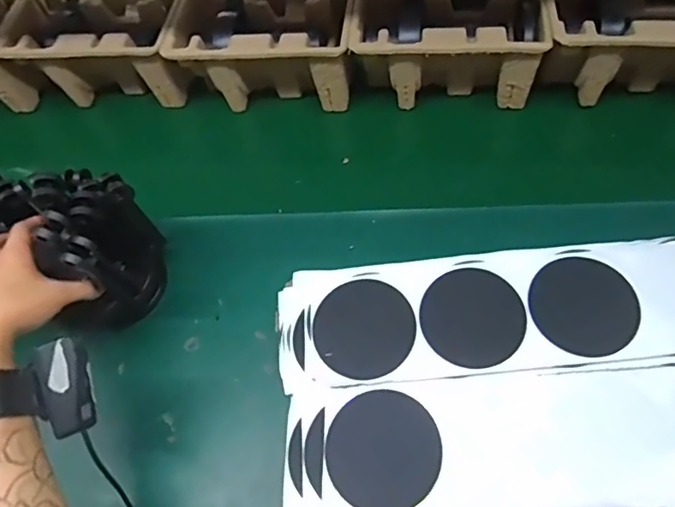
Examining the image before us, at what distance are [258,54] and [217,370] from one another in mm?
360

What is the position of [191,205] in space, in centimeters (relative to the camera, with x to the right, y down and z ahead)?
(-23.9, -8.0, 88.2)

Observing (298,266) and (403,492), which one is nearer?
(403,492)

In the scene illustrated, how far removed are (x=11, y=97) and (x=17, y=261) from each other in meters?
0.39

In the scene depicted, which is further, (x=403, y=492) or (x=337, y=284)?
(x=337, y=284)

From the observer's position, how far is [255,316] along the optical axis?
1.852 ft

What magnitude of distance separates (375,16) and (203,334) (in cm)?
41.5

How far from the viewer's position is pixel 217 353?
0.55 m

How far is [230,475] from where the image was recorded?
50.4 centimetres

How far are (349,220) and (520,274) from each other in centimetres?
19.8

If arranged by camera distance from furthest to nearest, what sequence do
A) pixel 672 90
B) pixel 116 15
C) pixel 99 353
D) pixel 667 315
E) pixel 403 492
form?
pixel 116 15, pixel 672 90, pixel 99 353, pixel 667 315, pixel 403 492

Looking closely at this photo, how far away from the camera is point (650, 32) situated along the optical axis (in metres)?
0.54

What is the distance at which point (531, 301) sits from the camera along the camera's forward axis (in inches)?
19.11

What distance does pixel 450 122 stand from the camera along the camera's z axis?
2.392ft

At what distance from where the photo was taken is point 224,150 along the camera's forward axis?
33.22 inches

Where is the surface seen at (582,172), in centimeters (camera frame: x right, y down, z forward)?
(32.9, -10.8, 69.2)

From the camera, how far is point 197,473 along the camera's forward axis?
1.656 feet

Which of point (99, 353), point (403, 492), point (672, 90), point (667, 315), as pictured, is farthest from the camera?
point (672, 90)

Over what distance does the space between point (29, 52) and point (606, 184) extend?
2.471ft

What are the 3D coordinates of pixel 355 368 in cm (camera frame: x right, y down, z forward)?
(1.7, 10.3, 48.3)

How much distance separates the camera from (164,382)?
1.774ft

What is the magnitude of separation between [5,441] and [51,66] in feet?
1.67

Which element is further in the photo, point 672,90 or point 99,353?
point 672,90
